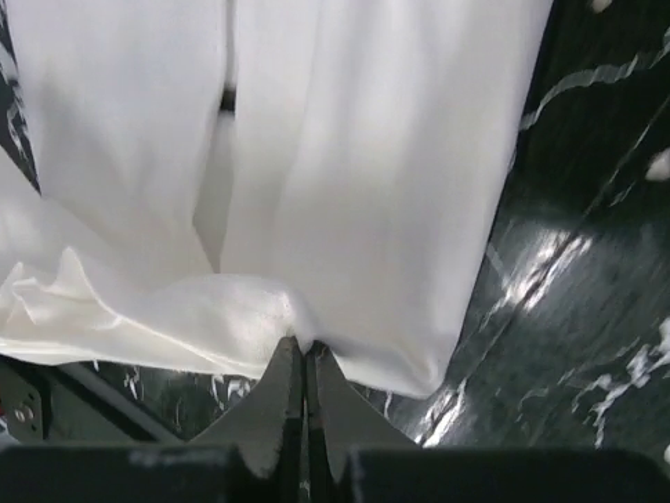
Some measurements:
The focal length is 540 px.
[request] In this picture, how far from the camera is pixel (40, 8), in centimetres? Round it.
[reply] 24
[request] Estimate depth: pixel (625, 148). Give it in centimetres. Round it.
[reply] 16
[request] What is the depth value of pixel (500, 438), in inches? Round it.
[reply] 9
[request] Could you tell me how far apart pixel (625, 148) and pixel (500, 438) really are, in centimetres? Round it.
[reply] 12
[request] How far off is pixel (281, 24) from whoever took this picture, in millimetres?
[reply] 185
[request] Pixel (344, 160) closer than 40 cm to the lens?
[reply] yes
